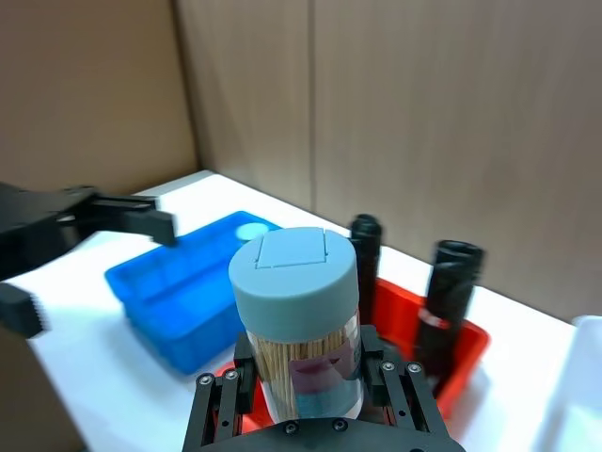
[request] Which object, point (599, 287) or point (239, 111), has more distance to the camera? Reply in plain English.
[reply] Comparing point (599, 287) with point (239, 111), the object at greater depth is point (239, 111).
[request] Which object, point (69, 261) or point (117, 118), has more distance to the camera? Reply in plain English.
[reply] Comparing point (69, 261) with point (117, 118), the object at greater depth is point (117, 118).
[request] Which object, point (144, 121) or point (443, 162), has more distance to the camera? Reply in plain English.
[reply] Comparing point (144, 121) with point (443, 162), the object at greater depth is point (144, 121).
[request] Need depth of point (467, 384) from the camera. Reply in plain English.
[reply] Point (467, 384) lies at roughly 412 millimetres from the camera.
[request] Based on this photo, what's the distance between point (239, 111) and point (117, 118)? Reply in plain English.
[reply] The Euclidean distance from point (239, 111) to point (117, 118) measures 261 millimetres.
